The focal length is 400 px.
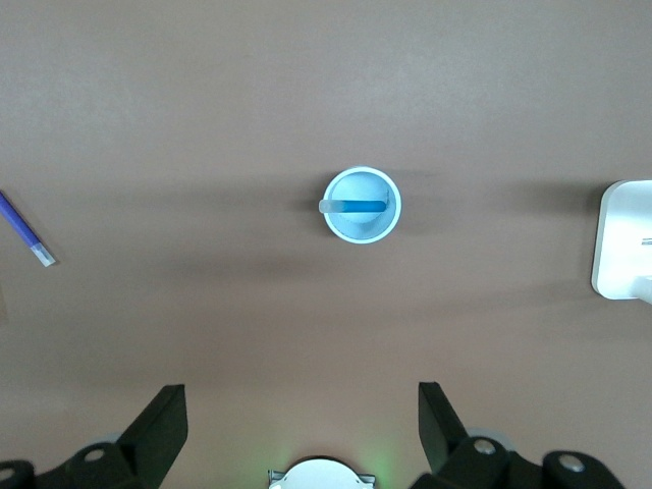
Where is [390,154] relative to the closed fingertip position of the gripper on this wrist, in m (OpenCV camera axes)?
(0.095, -0.184, 0.368)

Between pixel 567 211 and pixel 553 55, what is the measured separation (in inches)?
8.03

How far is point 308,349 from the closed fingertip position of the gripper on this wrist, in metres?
0.468

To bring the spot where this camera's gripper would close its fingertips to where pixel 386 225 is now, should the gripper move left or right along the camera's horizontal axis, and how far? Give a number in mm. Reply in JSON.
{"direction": "right", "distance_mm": 80}

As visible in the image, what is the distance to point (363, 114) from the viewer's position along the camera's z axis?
519 millimetres

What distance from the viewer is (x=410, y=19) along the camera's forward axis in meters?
0.486

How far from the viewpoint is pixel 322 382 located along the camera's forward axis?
0.635 metres

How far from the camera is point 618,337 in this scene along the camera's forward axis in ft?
1.937

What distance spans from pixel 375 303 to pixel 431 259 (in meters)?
0.105

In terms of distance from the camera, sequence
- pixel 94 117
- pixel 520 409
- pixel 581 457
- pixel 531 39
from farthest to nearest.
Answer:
pixel 520 409, pixel 94 117, pixel 531 39, pixel 581 457

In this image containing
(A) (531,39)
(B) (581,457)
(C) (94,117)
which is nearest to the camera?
(B) (581,457)

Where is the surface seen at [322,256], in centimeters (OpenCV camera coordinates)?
(-0.9, 1.5, 57.6)

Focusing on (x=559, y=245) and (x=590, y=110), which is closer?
(x=590, y=110)

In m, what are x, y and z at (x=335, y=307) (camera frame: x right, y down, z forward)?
(0.011, 0.092, 0.598)

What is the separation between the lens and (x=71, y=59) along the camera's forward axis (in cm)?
51.6

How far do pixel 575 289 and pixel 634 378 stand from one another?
185 mm

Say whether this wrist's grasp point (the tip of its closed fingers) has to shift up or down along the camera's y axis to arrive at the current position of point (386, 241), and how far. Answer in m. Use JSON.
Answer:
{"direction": "up", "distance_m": 0.066}

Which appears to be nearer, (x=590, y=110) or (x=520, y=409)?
(x=590, y=110)

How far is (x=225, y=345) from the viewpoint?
62.5cm

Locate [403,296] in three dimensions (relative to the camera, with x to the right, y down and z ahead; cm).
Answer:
(11.2, 7.6, 58.8)

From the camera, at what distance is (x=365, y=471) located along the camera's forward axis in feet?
2.238

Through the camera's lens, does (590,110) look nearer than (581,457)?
No

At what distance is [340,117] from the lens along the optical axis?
52.2 cm

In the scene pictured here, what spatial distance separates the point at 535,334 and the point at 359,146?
389 mm

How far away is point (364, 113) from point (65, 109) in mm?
407

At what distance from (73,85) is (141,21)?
0.416 feet

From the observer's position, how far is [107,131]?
540 mm
